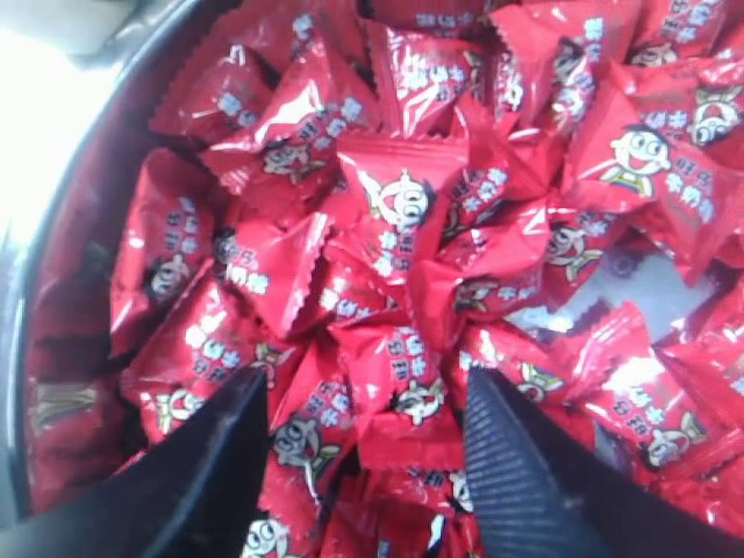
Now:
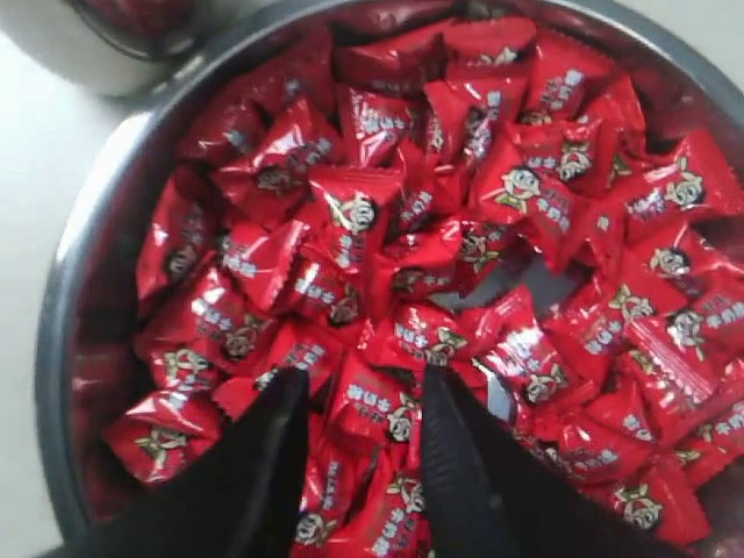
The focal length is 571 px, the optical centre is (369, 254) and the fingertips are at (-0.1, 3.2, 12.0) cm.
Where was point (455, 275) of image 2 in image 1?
[542, 284]
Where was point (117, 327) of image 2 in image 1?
[93, 364]
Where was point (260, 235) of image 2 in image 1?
[273, 235]
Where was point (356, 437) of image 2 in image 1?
[410, 507]
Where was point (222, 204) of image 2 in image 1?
[223, 195]
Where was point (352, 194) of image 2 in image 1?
[397, 173]
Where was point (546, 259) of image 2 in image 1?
[679, 262]
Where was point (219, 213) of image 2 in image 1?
[220, 208]
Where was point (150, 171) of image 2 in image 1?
[118, 155]
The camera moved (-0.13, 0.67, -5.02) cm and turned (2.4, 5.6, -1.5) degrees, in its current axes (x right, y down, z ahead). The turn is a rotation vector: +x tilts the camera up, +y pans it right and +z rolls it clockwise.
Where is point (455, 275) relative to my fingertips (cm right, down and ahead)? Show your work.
Match in image 1: (542, 284)
Lens distortion: small
Corrected for the turn = (542, 284) rotated by (-2.4, -5.6, 1.5) degrees = (482, 311)
Disparity in y = 311 - 275 = 36 px
Pixels from centre = 311 - 254 = 57 px
Depth = (focal length × move down - pixels from centre × move ahead) / disparity = (571 × 0.67 - 57 × (-5.02)) / 36 = (382.57 - (-286.14)) / 36 = 668.71 / 36 = 18.6 cm
Right of the camera = (x - centre x) × depth / focal length = (455 - 369) × 18.6 / 571 = 2.8 cm
Down from the camera = (y - centre y) × depth / focal length = (275 - 254) × 18.6 / 571 = 0.7 cm
From the fingertips = (right, down, depth) - fingertips = (2.8, 0.7, 18.6) - (-0.1, 3.2, 12.0) = (2.9, -2.5, 6.6) cm
Would the fingertips close on that exact spot? no
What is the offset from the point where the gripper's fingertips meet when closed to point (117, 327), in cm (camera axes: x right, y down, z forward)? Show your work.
Match in image 1: (93, 364)
Lens distortion: small
Corrected for the turn = (93, 364) rotated by (-2.4, -5.6, 1.5) degrees = (14, 387)
Disparity in x = 14 - 117 = -103 px
Pixels from centre = 14 - 369 = -355 px
Depth = (focal length × move right - pixels from centre × move ahead) / disparity = (571 × (-0.13) - (-355) × (-5.02)) / (-103) = (-74.23 - 1782.1) / (-103) = -1856.33 / (-103) = 18.0 cm
Right of the camera = (x - centre x) × depth / focal length = (117 - 369) × 18.0 / 571 = -7.9 cm
Down from the camera = (y - centre y) × depth / focal length = (327 - 254) × 18.0 / 571 = 2.3 cm
From the fingertips = (right, down, depth) - fingertips = (-7.9, 2.3, 18.0) - (-0.1, 3.2, 12.0) = (-7.8, -0.9, 6.0) cm
Would the fingertips close on that exact spot? no
